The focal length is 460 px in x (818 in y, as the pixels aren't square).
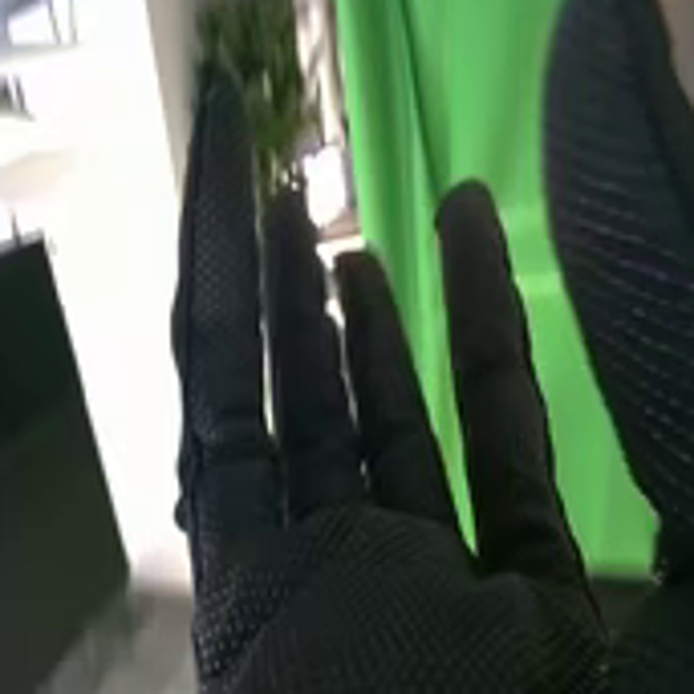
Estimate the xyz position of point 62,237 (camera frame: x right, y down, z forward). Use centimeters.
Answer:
(-205.2, -45.3, 349.6)

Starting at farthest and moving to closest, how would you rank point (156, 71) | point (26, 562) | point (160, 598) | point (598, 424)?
point (160, 598), point (156, 71), point (598, 424), point (26, 562)

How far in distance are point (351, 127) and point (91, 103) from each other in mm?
2544

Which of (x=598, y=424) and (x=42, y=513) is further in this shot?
(x=598, y=424)

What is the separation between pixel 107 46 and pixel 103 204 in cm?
61.7

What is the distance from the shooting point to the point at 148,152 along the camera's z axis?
10.442ft

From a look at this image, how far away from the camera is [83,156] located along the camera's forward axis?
10.907 ft

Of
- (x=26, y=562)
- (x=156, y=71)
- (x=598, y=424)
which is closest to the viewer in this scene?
(x=26, y=562)

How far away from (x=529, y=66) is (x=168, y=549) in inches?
135.37

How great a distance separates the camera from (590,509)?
1.278 m

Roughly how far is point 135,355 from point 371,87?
270.0 centimetres

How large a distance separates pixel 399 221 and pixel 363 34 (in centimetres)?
34.4

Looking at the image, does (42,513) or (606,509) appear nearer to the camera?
(42,513)

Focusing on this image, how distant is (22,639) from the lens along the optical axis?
68.2 centimetres

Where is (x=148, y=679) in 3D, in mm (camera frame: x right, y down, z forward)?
(-1421, 1346, 3516)

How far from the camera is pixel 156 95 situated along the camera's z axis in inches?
121.70

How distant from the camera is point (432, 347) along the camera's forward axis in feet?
4.710

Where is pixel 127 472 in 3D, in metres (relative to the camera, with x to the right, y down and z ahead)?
(-1.680, 0.541, 3.739)

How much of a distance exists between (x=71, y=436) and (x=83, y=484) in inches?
1.88

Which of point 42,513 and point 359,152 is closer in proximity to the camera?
point 42,513

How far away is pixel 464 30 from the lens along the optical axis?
1.259 metres

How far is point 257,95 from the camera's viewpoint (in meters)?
3.018

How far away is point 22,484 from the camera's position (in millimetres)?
702
